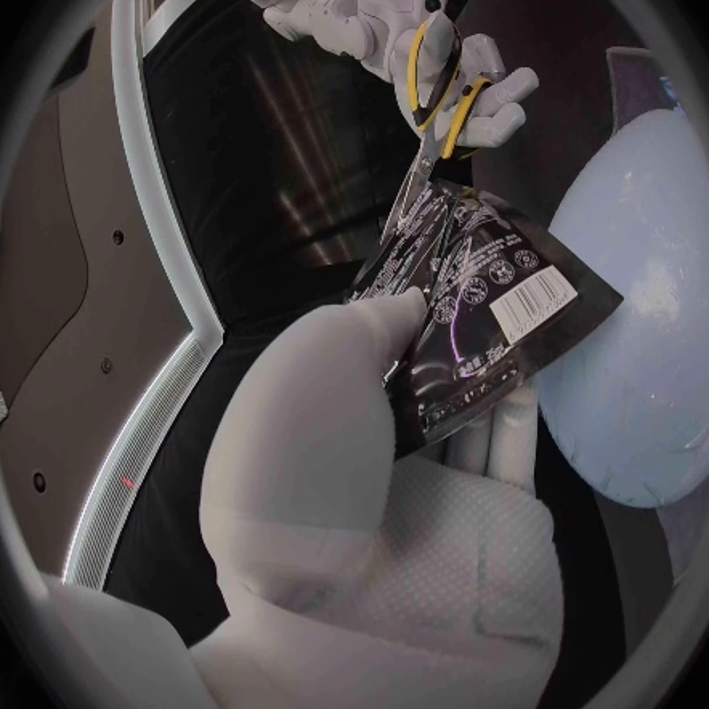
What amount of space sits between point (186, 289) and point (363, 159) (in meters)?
1.268

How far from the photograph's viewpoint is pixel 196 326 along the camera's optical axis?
1269mm

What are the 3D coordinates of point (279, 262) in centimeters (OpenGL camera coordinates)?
(-44.4, 43.4, -119.8)

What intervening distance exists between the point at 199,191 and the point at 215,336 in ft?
2.652

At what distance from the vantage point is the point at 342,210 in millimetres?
1029

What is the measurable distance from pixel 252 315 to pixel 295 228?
1.980 feet

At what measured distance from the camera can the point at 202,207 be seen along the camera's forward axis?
1047mm

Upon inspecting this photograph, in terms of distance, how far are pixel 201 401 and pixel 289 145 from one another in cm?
123.6

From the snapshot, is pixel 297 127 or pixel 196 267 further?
pixel 196 267

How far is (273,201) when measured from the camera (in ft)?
3.349

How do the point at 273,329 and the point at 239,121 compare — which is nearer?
the point at 239,121

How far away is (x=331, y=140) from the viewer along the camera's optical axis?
849 millimetres

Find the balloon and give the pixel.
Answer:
(656, 302)

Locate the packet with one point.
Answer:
(488, 299)

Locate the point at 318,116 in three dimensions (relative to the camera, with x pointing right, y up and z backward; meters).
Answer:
(-0.181, 0.903, -0.787)

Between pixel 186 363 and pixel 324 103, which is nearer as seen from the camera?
pixel 324 103

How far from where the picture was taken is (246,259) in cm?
120.6

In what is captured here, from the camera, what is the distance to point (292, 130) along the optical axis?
0.827 metres

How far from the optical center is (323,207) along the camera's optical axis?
1.028 metres
